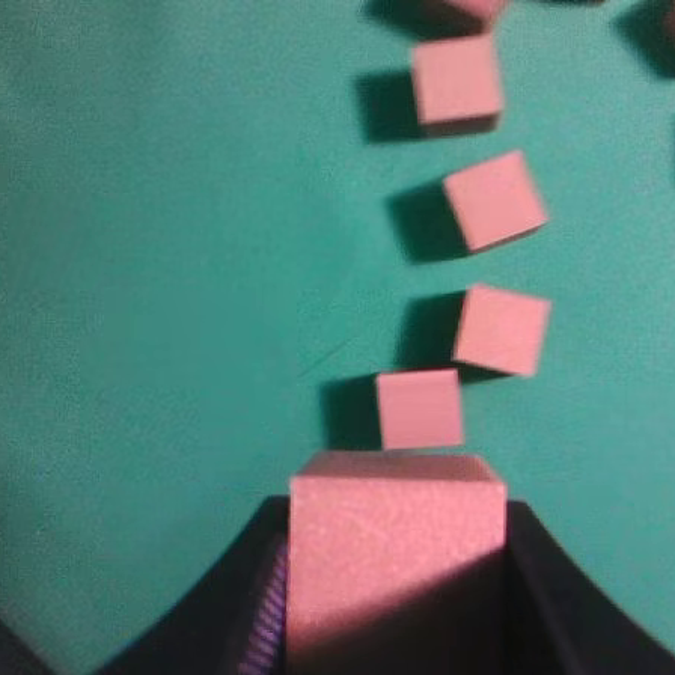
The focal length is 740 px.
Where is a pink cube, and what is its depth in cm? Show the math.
Pixel: (421, 415)
Edge pixels: (380, 412), (459, 406)
Span in the image = √((459 - 380)² + (412 - 406)²) = 79 px
Physical span ≈ 3.0 cm
Depth = focal length × physical span / span in the image = 740 × 3.0 / 79 = 28.1 cm
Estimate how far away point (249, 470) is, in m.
0.316
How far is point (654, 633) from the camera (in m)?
0.304
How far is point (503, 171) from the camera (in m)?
0.281
